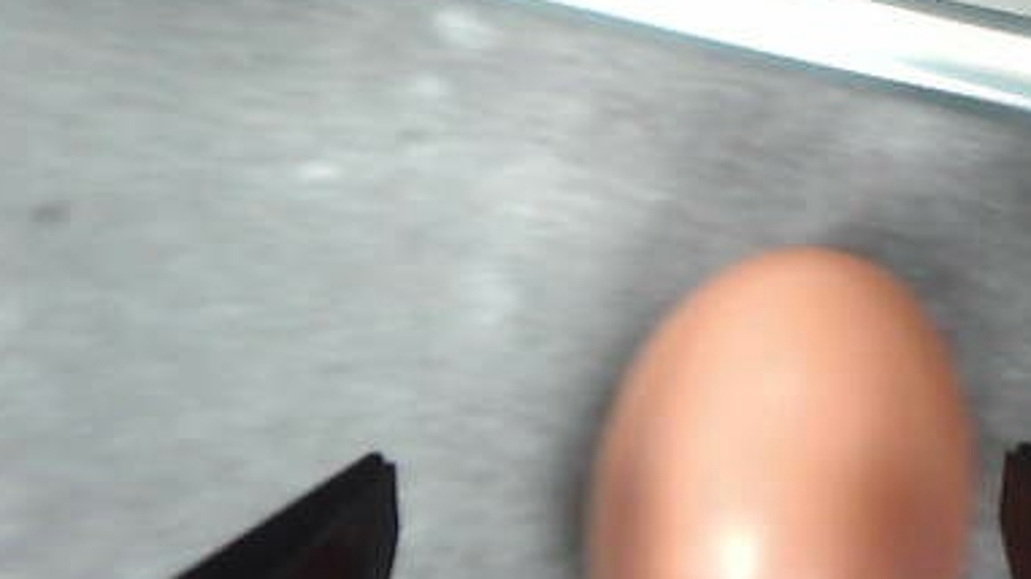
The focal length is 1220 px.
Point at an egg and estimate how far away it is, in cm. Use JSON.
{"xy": [780, 499], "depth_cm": 13.1}
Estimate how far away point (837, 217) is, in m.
0.177
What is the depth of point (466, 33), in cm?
19.4
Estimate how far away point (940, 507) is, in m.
0.137
